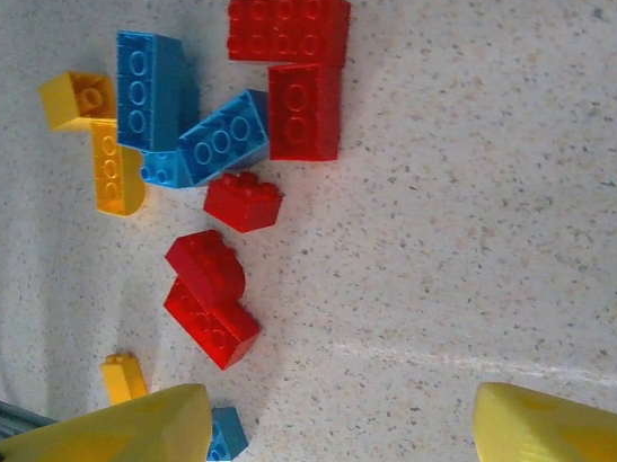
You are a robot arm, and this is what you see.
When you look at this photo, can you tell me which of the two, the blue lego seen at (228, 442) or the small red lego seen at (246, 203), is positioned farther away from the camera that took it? The blue lego.
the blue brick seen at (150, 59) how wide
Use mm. 38 millimeters.
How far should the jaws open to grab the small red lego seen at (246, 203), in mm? 42 millimeters.
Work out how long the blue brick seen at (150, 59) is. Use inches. 2.4 inches.
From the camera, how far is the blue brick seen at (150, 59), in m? 0.245 meters.
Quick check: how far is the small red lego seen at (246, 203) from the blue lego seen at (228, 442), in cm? 18.0 centimeters.
